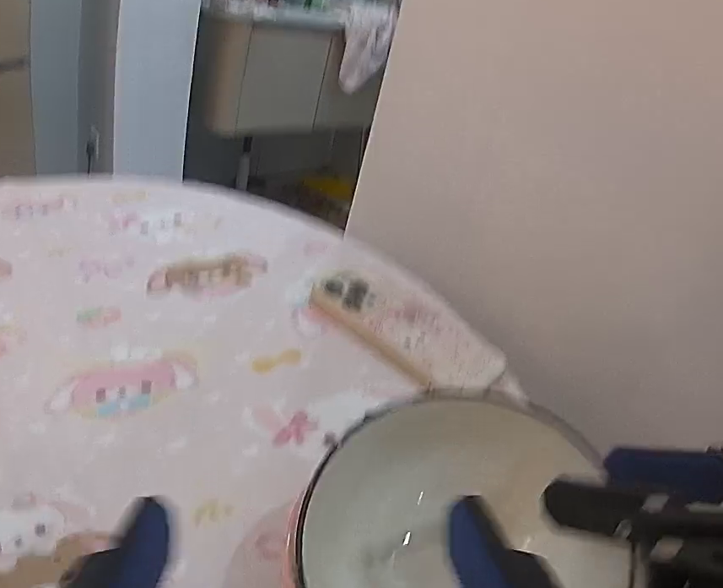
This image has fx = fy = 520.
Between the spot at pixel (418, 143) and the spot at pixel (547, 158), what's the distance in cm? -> 16.2cm
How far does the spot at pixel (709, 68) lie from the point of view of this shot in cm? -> 32.2cm
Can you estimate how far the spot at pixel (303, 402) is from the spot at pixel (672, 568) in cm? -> 24.0cm
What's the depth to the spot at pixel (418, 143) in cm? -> 57.3cm
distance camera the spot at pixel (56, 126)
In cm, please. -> 158.2cm
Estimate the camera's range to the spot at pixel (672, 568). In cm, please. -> 8.9cm
